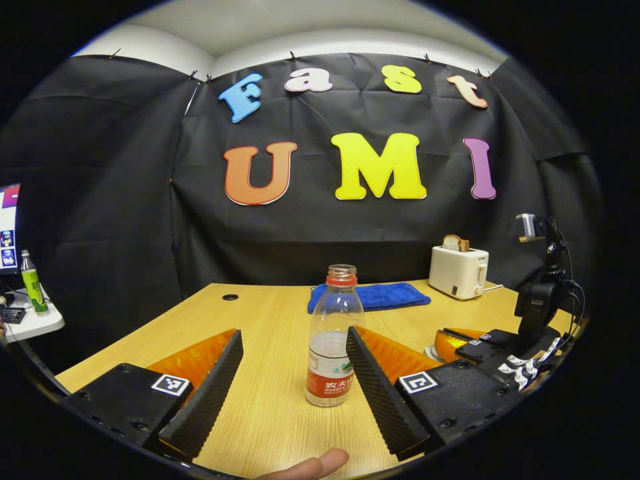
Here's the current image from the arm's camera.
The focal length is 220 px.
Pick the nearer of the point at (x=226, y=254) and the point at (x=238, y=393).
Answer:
the point at (x=238, y=393)
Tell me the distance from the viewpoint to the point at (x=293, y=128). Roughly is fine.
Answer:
72cm
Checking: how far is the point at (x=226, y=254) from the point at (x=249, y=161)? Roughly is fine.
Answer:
42cm
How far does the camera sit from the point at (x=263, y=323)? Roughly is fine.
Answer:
44cm
